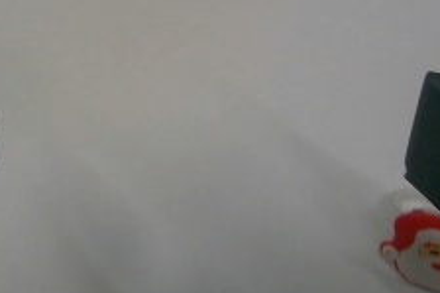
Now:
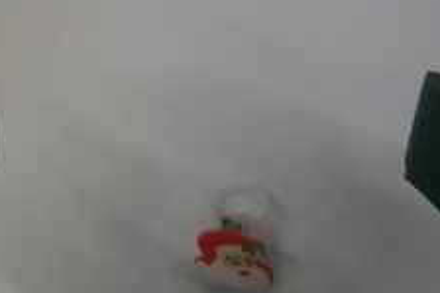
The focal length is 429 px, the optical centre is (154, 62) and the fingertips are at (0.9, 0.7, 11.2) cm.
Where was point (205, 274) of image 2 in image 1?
[387, 263]
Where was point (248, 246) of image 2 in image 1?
out of view
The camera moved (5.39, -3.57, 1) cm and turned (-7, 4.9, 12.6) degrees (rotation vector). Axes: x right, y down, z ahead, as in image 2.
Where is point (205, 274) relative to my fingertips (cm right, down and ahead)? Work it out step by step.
Match in image 1: (387, 263)
Lens distortion: small
Without the rotation = (387, 263) rotated by (7, -4.9, -12.6) degrees = (363, 149)
Shift in x = 363 − 205 = 158 px
Pixels from centre = 363 − 154 = 209 px
Depth = (focal length × move right − pixels from centre × move ahead) / shift = (429 × 5.39 − 209 × 1) / 158 = (2312.31 − 209) / 158 = 2103.31 / 158 = 13.3 cm
Right of the camera = (x − centre x) × depth / focal length = (205 − 154) × 13.3 / 429 = 1.6 cm
Down from the camera = (y − centre y) × depth / focal length = (274 − 62) × 13.3 / 429 = 6.6 cm
From the fingertips = (right, down, depth) − fingertips = (1.6, 6.6, 13.3) − (0.9, 0.7, 11.2) = (0.7, 5.9, 2.1) cm
Between the fingers? no
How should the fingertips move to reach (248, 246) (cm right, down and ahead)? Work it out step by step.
Match in image 1: out of view, so can't triangulate
Depth by eye ≈ 13.3 cm
Right of the camera = (x − centre x) × depth / focal length = (248 − 154) × 13.3 / 429 = 2.9 cm
Down from the camera = (y − centre y) × depth / focal length = (246 − 62) × 13.3 / 429 = 5.7 cm
From the fingertips = (right, down, depth) − fingertips = (2.9, 5.7, 13.3) − (0.9, 0.7, 11.2) = (2.0, 5.0, 2.1) cm
Between the fingers? no
